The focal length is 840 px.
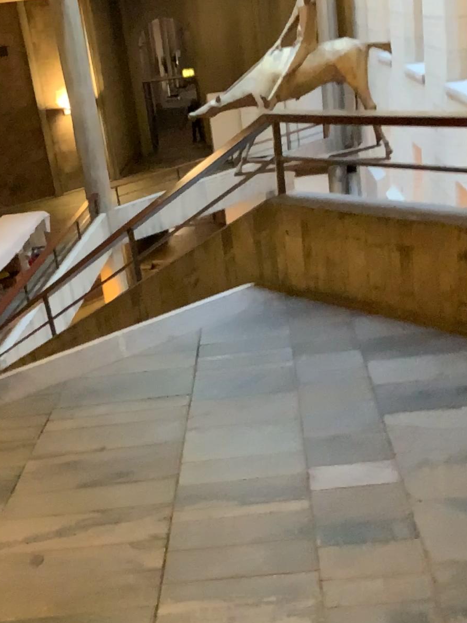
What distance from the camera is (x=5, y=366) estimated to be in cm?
409

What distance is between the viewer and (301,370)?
3.64m

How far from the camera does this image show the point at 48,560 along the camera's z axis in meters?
2.57

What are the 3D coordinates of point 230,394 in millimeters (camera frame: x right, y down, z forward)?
(-13, 345, 3507)

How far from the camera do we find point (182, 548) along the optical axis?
2.54 meters

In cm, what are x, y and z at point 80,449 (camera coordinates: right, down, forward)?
(-59, 53, 322)

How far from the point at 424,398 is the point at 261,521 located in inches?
36.9

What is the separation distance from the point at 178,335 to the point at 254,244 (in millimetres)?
883

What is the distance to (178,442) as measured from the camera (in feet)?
10.4

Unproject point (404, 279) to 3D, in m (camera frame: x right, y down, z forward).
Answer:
(0.81, -0.15, 4.04)

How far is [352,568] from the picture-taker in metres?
2.35

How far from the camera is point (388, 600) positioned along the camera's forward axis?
2.21 metres

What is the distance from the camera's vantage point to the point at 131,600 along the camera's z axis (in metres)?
2.34

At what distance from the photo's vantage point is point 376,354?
3699mm
